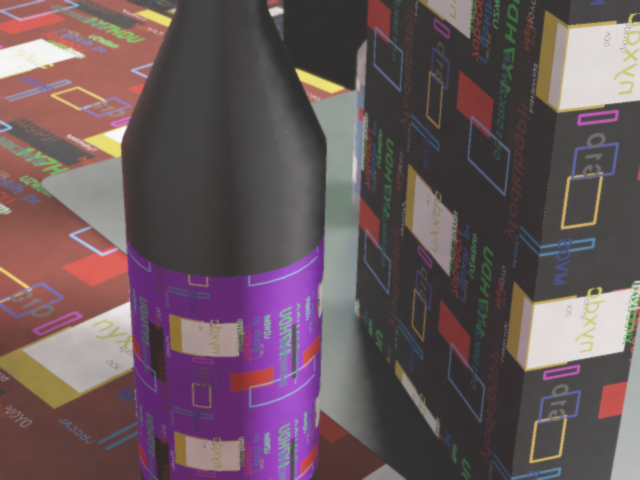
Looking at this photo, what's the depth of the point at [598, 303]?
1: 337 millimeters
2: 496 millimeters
2
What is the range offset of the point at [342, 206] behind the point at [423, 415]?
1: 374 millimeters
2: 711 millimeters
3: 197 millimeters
3
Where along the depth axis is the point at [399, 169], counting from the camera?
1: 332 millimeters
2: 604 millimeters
2
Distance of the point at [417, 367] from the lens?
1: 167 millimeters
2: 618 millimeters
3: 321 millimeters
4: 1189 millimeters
2
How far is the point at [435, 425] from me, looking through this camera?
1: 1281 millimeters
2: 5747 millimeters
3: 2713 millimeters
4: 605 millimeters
4
